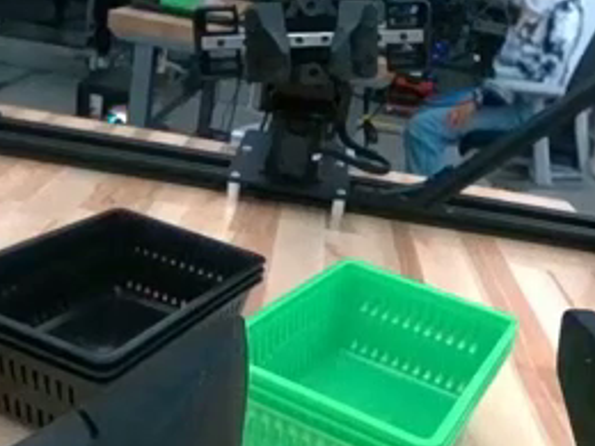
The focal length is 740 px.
Q: Distance of the surface at (500, 229) from the lens? (Unit: millimetres) A rough figure will do. Reply in plain English.
A: 776 mm, roughly.
Q: Let me know whether the surface at (26, 287) is farther from the camera than 700 mm.
A: no
Q: From the surface at (500, 229), how far is the surface at (403, 10)? (Unit: millimetres) A rough figure will do. Reply in plain English.
A: My estimate is 288 mm.
Q: Determine whether the surface at (8, 49) is positioned at a distance of less than 7000 mm from the camera.
A: yes
Q: Compute the depth of the surface at (403, 10) in camera coordinates. (Unit: millimetres) A rough figure will do. Reply in plain English.
A: Roughly 589 mm from the viewpoint.
Q: I'd like the distance from the camera to the surface at (24, 195). (Unit: millimetres) A rough figure will do. Reply in plain English.
A: Somewhere near 671 mm.
Q: what depth is the surface at (527, 136) at
(Unit: millimetres) A rough figure will do. Reply in plain English.
A: About 742 mm.
